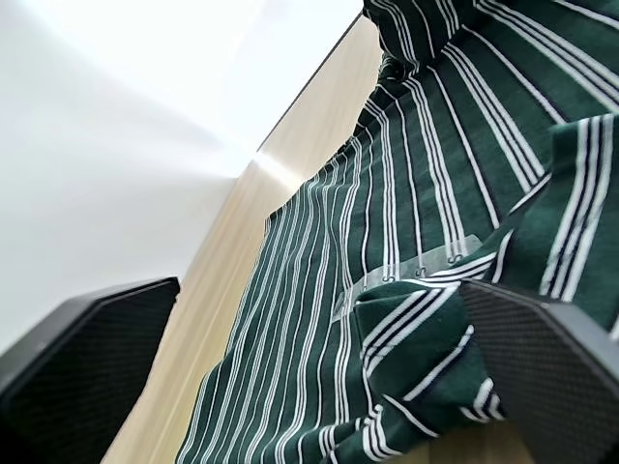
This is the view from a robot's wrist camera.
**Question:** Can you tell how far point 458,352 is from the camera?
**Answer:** Its depth is about 99 mm.

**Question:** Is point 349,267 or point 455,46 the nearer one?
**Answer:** Point 349,267 is closer to the camera.

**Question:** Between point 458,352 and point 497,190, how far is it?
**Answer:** I'd say 79 mm.

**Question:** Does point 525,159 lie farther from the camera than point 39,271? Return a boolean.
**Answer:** false

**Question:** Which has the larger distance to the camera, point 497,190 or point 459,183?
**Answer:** That would be point 459,183.

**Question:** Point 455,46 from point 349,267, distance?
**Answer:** ~192 mm

